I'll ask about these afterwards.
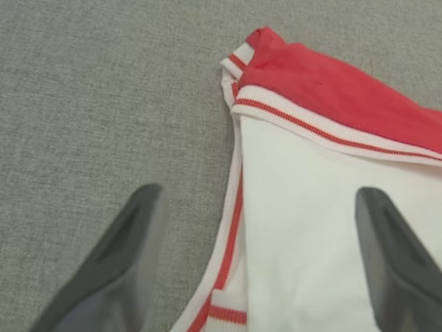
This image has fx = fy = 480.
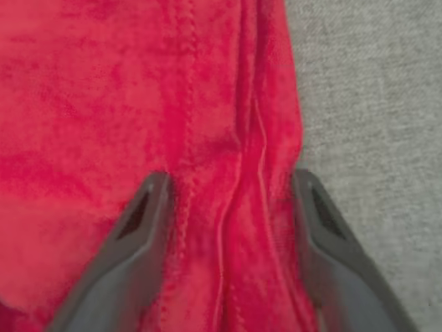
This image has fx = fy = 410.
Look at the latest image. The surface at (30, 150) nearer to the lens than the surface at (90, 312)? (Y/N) N
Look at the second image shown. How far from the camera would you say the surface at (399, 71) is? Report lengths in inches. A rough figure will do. 4 inches
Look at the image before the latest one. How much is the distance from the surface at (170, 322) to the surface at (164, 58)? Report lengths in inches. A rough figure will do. 5 inches
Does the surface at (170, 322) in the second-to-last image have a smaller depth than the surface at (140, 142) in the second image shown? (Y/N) N
